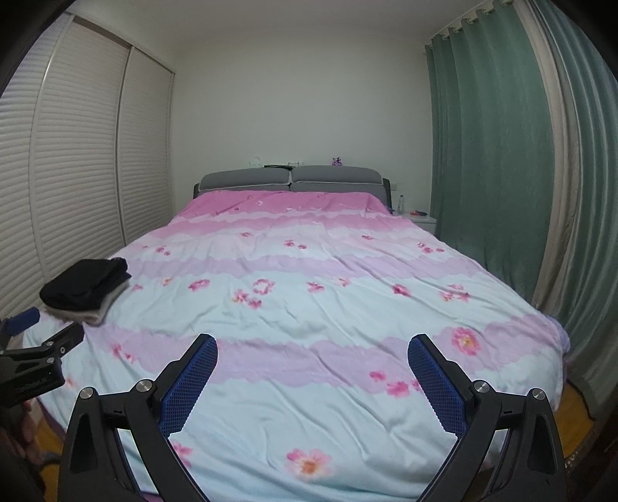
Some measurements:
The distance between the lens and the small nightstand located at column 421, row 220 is two hundred thirty-three centimetres.
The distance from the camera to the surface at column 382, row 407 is thirty-one centimetres.
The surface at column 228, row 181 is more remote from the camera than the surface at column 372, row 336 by one hundred fifty-six centimetres.
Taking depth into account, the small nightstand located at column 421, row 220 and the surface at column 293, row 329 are two hundred thirty centimetres apart.
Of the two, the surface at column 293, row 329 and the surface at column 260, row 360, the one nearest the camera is the surface at column 260, row 360.
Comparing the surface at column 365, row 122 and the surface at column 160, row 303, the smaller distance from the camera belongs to the surface at column 160, row 303.
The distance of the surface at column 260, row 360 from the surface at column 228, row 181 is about two hundred centimetres.
